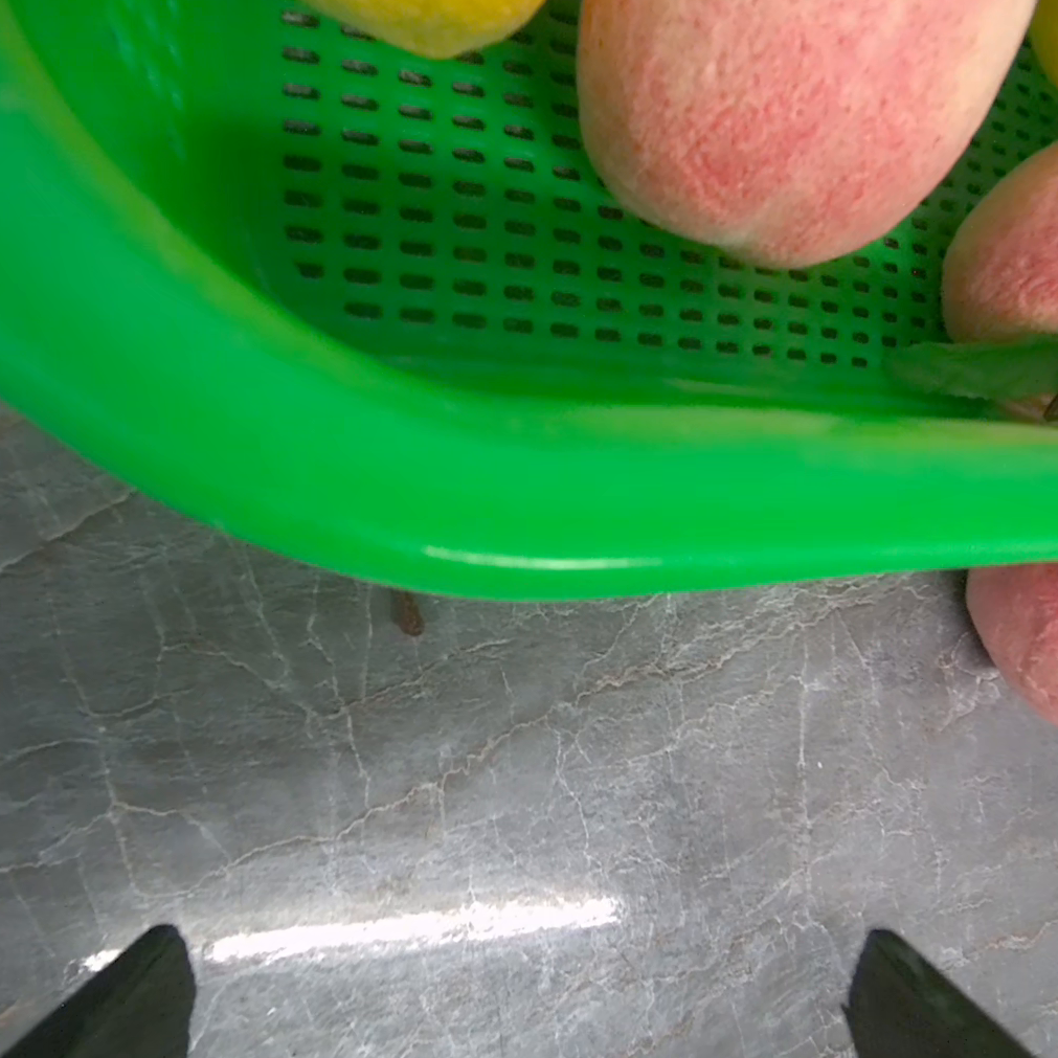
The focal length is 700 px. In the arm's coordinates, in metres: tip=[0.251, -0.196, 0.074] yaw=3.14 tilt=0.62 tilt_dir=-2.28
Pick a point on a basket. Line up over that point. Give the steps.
Basket: at (296, 203)
Where the gripper would land: (388, 815)
Gap right in the image ≈ -0.019 m
Gap up in the image ≈ 0.120 m
Image right, in the arm's axes = (cos(yaw), sin(yaw)) = (cos(3.14), sin(3.14)) = (-1.000, 0.002)
Image up, in the arm's axes = (-sin(yaw), cos(yaw)) = (-0.002, -1.000)
Move = gap right * image right + gap up * image up = -0.019 * (-1.000, 0.002) + 0.120 * (-0.002, -1.000) = (0.019, -0.120) m
Goal = tip + move = (0.251, -0.196) + (0.019, -0.120) = (0.270, -0.316) m
Length of the move = sqrt(0.019^2 + (-0.120)^2) = 0.121 m
Already lined up (within 0.02 m)? 0.121 >= 0.02, so no
